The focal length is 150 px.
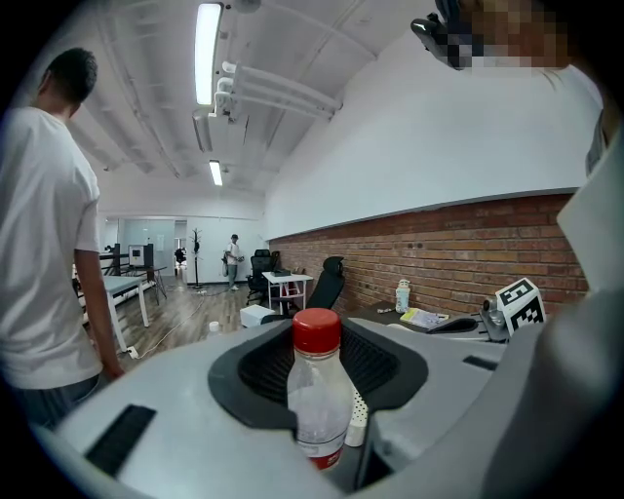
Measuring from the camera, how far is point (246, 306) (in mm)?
2687

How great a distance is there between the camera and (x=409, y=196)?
792mm

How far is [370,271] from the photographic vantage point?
123.0 centimetres

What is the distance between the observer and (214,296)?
9.957 ft

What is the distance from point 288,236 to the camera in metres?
2.940

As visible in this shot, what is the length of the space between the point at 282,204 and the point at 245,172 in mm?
1651

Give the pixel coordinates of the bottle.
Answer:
(318,389)

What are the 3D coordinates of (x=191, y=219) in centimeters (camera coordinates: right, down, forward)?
(-363.8, -84.7, 366.2)

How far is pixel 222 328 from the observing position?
5.867 feet

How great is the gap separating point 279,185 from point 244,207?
1.883 meters

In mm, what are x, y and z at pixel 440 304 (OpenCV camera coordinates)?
(794, 354, 716)

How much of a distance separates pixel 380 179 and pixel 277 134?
2227 millimetres

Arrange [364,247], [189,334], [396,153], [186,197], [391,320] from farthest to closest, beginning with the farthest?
[186,197]
[189,334]
[364,247]
[396,153]
[391,320]

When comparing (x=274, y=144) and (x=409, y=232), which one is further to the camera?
(x=274, y=144)

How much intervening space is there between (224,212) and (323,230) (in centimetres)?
378.6

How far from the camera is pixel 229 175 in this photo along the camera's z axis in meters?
3.646

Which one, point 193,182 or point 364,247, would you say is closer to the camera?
point 364,247

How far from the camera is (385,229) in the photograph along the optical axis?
1.106 metres
